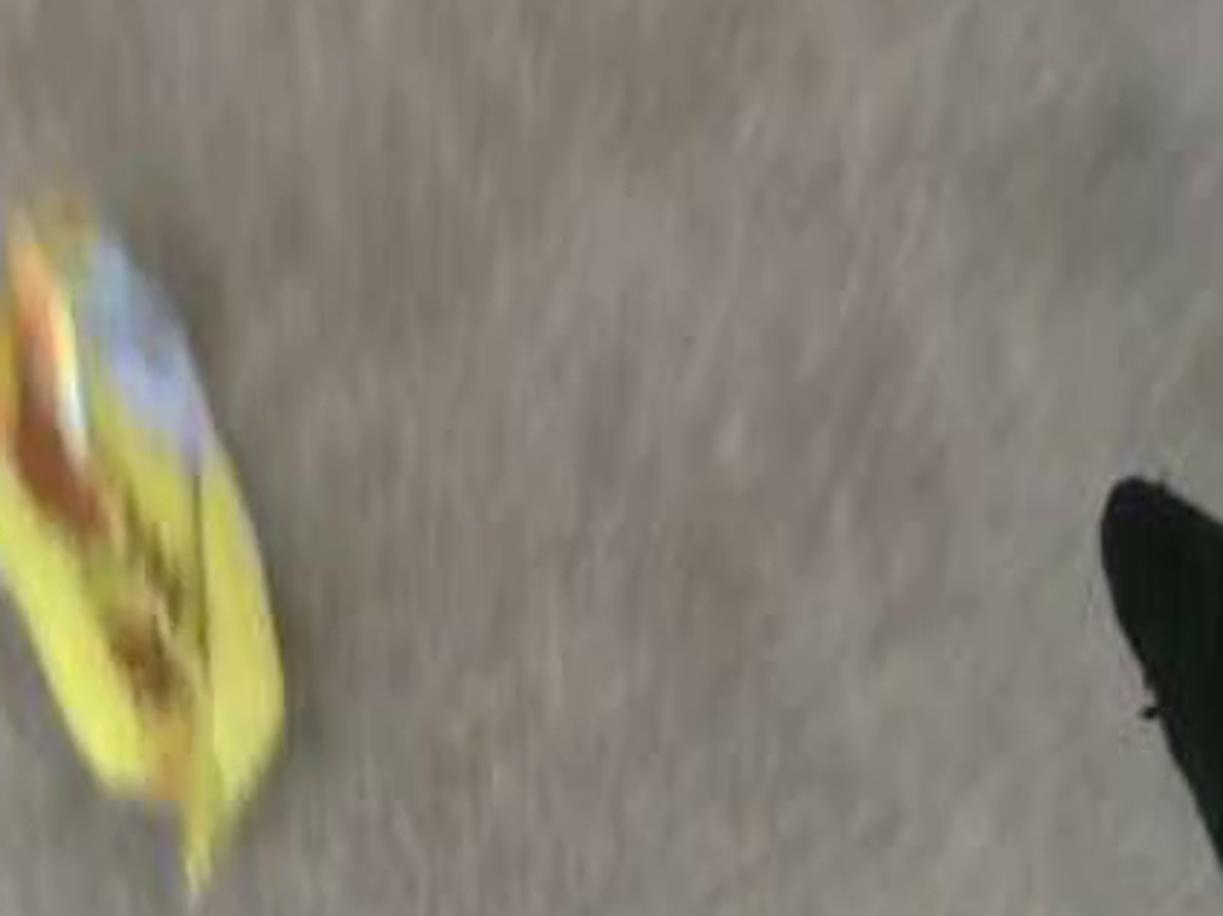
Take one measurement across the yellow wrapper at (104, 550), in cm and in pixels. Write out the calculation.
Real span: about 4.9 cm
Opposite edges: (0, 589), (245, 498)
Span in pixels = sqrt((245 - 0)^2 + (589 - 498)^2) = 261 px
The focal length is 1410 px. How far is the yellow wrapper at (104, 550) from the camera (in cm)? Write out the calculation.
Distance = focal length * real span / span in pixels = 1410 * 4.9 / 261 = 26.5 cm
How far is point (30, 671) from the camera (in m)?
0.289
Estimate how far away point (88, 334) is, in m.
0.270
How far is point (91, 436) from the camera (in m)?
0.268
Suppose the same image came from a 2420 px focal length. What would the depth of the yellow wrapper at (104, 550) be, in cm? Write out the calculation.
Distance = focal length * real span / span in pixels = 2420 * 4.9 / 261 = 45.4 cm
